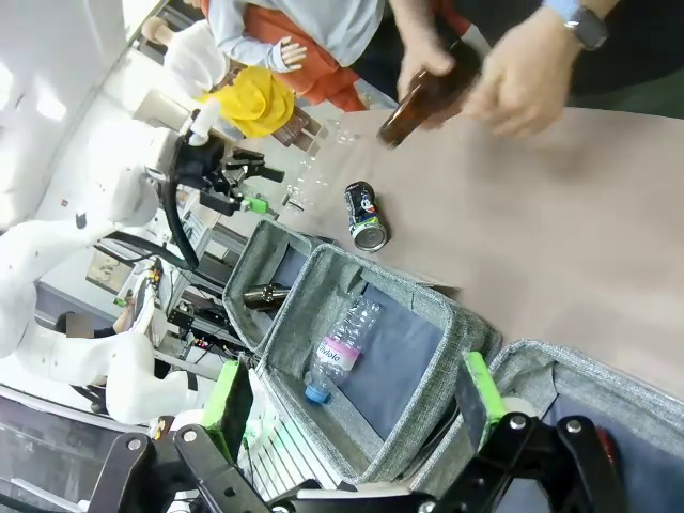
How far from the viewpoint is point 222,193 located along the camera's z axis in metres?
0.58

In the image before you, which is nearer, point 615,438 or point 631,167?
point 615,438

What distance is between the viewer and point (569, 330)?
34.8 cm

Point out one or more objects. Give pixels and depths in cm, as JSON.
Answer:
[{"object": "black can", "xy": [366, 217], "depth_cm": 63.2}]

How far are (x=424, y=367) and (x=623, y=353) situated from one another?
0.778ft

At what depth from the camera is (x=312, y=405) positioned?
0.53m

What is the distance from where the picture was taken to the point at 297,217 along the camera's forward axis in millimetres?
933

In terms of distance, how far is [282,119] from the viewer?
85.75 inches

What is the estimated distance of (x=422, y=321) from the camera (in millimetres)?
491

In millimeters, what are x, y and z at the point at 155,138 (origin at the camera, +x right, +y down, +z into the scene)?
(-290, -197, 531)

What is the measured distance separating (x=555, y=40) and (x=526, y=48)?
1.19 inches

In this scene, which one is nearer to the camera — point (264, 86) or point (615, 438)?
point (615, 438)

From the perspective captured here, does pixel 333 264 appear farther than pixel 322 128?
No

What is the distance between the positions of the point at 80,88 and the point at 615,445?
4.87m

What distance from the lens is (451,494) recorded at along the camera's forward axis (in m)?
0.08

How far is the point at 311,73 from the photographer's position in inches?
42.40

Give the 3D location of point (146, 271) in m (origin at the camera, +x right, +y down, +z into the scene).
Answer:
(-1.392, 0.045, 2.518)

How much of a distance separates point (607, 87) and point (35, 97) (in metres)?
4.13
